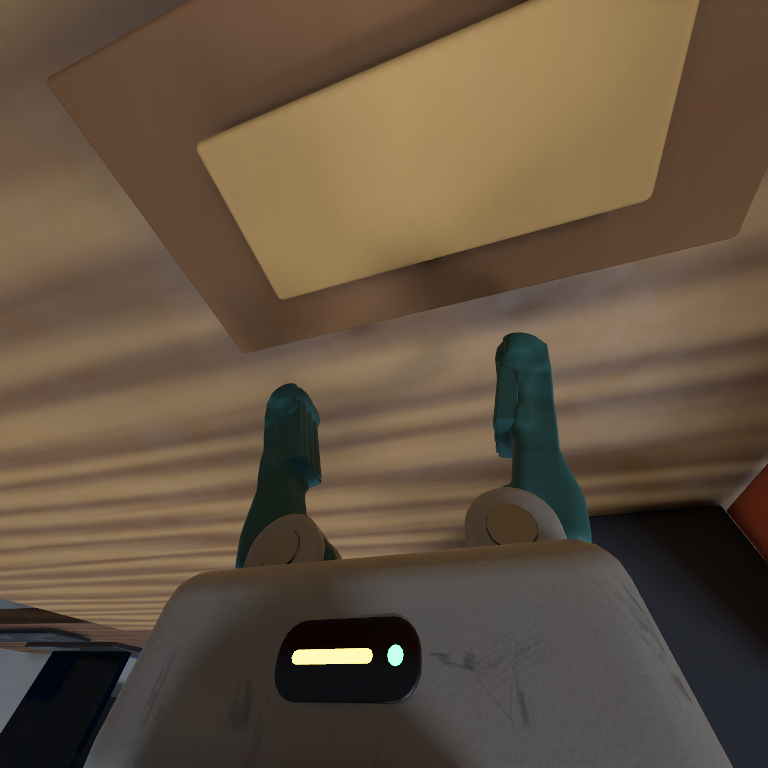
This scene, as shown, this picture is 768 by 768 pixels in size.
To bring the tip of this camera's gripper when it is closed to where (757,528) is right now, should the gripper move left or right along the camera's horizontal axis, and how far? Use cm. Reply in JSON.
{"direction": "right", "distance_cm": 27.3}

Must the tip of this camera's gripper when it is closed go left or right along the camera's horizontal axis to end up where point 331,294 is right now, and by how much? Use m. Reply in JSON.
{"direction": "left", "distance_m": 0.026}

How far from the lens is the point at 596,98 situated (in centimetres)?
6.7

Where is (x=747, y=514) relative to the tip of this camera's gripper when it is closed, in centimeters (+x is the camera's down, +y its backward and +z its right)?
(10.1, -11.3, 27.3)

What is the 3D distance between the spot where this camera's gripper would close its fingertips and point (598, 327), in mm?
113

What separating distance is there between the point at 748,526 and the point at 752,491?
3.3cm

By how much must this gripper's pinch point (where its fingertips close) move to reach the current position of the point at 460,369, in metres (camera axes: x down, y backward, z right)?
(-0.007, -0.056, 0.038)

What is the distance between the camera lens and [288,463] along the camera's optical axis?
94mm

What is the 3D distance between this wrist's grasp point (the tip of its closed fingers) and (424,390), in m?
0.071

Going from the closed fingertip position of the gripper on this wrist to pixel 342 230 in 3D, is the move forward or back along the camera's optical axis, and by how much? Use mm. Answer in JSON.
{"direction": "back", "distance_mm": 35}

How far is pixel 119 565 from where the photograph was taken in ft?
1.475

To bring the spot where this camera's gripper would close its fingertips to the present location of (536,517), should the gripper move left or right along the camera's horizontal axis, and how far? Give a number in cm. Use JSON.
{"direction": "right", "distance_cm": 2.3}

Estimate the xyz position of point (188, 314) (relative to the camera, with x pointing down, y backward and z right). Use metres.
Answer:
(-0.037, -0.162, -0.103)

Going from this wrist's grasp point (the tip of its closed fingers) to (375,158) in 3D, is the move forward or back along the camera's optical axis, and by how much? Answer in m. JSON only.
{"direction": "back", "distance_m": 0.047}

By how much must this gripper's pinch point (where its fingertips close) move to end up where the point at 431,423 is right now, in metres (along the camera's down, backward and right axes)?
(0.028, -0.089, 0.027)

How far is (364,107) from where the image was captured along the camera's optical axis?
70mm

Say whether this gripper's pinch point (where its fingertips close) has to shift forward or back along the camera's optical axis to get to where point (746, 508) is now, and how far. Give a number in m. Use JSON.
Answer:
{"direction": "forward", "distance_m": 0.113}

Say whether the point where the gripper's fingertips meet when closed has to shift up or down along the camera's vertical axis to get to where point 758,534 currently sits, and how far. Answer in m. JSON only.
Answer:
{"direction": "down", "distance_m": 0.114}
